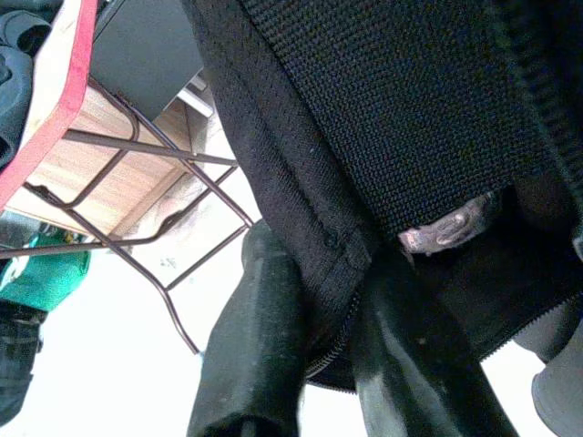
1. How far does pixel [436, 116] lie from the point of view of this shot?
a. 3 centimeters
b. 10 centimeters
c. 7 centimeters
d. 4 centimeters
c
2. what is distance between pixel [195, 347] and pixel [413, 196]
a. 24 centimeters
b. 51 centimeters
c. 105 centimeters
c
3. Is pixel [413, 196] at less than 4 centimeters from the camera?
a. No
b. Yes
a
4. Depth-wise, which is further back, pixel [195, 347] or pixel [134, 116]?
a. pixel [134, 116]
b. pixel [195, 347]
b
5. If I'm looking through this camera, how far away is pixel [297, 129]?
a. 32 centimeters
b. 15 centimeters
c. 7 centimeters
c
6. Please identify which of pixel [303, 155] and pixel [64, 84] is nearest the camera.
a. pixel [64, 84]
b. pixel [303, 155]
b
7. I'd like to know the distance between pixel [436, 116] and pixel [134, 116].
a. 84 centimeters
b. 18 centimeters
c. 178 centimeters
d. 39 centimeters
a
